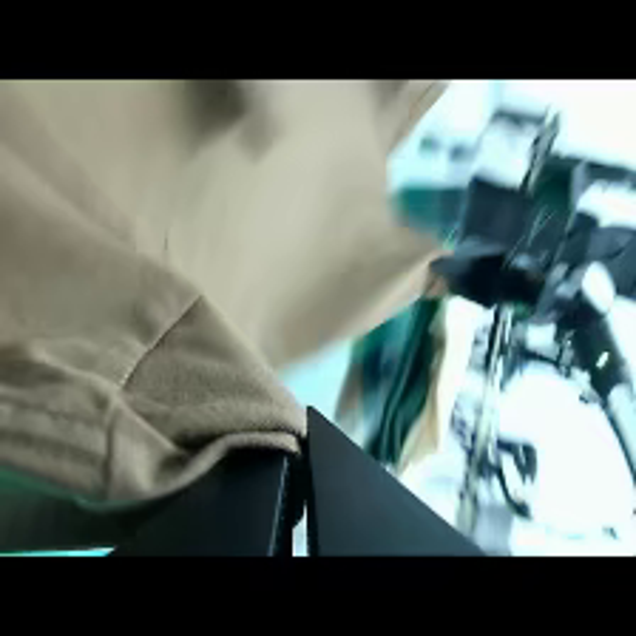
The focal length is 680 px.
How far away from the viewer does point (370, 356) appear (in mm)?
872

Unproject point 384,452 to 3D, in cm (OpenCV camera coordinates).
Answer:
(12.7, 17.9, 98.5)

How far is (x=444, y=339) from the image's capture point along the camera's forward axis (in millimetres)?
934

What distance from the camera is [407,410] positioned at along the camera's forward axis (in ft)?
3.220

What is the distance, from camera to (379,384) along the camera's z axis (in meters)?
0.925

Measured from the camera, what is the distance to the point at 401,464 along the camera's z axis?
1005 millimetres

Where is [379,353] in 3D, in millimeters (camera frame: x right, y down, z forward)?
(108, 32, 896)

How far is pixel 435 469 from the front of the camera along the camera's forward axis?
101.6cm

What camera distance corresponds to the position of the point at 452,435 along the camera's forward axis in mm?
1009

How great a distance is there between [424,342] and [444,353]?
1.28 inches

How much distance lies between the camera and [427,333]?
95.1 centimetres

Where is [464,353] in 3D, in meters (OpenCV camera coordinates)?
(0.239, 0.035, 0.974)

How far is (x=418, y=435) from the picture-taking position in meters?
1.001
